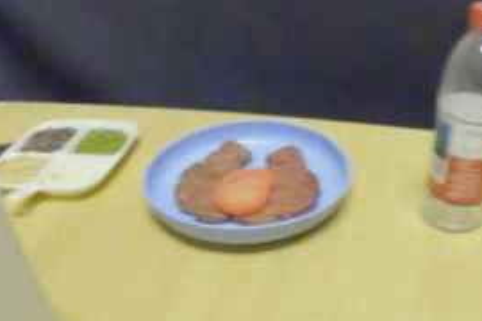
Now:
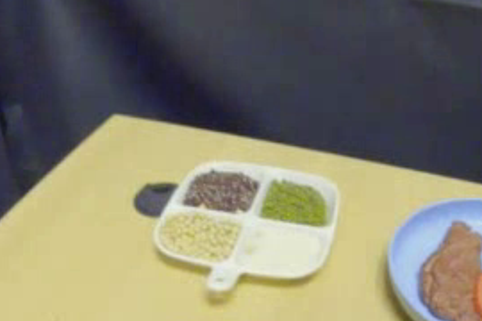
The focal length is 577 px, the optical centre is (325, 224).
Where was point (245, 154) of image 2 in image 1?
[81, 114]
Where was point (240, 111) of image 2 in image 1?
[98, 87]
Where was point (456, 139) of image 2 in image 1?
[275, 88]
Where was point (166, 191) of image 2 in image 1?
[9, 145]
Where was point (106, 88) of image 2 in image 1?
out of view
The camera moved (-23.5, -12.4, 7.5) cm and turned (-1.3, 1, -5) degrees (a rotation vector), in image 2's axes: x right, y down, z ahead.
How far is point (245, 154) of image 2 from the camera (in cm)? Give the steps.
In image 1: (81, 114)
Lens distortion: too large to triangulate
Depth by eye ≈ 63.9 cm
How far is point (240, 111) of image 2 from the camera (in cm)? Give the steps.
In image 1: (98, 87)
Lens distortion: too large to triangulate
Depth by eye ≈ 74.1 cm
